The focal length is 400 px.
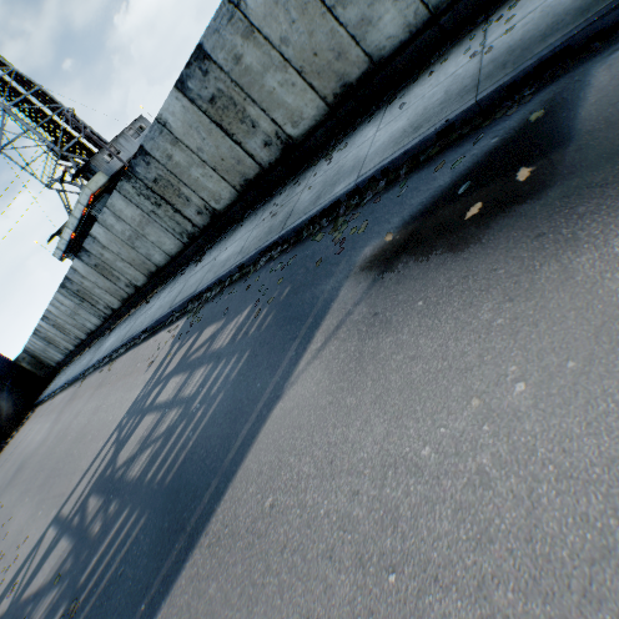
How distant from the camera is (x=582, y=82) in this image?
3.61 metres

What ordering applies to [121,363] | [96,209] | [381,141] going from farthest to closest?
[96,209], [121,363], [381,141]

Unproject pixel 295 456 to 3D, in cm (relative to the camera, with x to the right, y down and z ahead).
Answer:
(-14, 119, 336)

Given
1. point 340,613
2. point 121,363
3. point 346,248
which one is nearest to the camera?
point 340,613

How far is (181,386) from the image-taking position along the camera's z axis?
667cm

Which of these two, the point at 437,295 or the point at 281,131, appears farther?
the point at 281,131

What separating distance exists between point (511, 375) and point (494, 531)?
2.69ft

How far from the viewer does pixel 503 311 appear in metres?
2.72

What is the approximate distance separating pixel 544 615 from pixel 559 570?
0.56 feet

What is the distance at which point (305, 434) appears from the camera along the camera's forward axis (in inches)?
135

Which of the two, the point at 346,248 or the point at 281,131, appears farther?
the point at 281,131

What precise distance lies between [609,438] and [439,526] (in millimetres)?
885

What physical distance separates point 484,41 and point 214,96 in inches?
225

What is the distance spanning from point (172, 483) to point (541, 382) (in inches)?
160

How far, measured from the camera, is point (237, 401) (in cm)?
476

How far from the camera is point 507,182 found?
352 centimetres

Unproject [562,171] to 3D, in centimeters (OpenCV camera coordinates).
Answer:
(188, -105, 311)

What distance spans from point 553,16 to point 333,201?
130 inches

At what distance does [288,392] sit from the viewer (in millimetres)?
4040

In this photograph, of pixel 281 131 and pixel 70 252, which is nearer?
pixel 281 131

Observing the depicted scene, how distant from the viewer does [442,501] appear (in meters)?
2.25

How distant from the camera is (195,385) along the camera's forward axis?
621 cm

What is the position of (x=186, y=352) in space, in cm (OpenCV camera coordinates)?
(-244, 83, 774)
